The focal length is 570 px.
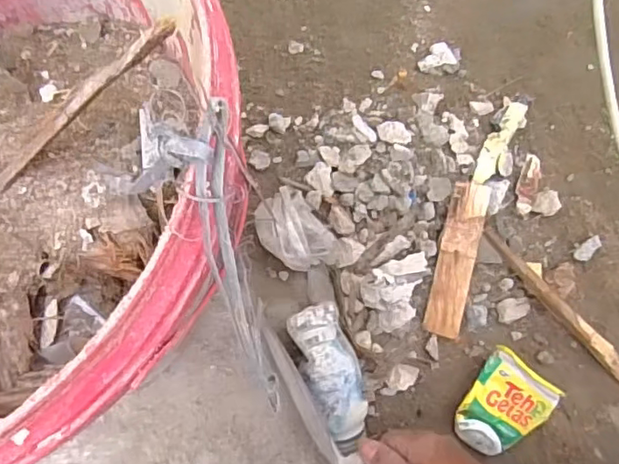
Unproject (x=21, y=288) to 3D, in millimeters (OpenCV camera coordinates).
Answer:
(-153, 30, 299)

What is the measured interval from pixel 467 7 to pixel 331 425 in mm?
470

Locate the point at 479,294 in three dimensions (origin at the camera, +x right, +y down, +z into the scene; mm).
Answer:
(168, 62, 567)

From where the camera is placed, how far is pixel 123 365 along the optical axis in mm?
204

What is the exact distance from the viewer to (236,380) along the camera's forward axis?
546 millimetres

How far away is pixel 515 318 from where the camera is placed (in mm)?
570

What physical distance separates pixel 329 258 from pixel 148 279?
1.115 ft

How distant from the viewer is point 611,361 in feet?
1.82

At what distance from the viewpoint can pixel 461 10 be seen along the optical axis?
0.64 meters

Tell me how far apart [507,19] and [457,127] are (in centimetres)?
16.7

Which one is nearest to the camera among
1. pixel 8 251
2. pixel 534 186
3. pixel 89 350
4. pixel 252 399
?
pixel 89 350

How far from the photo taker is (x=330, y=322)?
1.605 feet

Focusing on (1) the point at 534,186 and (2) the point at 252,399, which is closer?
(2) the point at 252,399

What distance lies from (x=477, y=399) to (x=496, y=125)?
27.4 cm

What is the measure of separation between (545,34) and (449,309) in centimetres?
33.2

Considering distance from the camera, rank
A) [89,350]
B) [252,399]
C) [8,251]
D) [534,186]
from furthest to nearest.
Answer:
[534,186], [252,399], [8,251], [89,350]

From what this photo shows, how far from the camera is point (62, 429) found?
202 mm

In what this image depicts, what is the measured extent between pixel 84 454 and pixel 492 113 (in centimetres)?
51.5

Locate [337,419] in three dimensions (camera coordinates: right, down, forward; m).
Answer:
(0.024, 0.163, 0.494)

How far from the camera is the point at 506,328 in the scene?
57.4cm

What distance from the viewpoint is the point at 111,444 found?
517mm

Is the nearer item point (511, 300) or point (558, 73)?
point (511, 300)
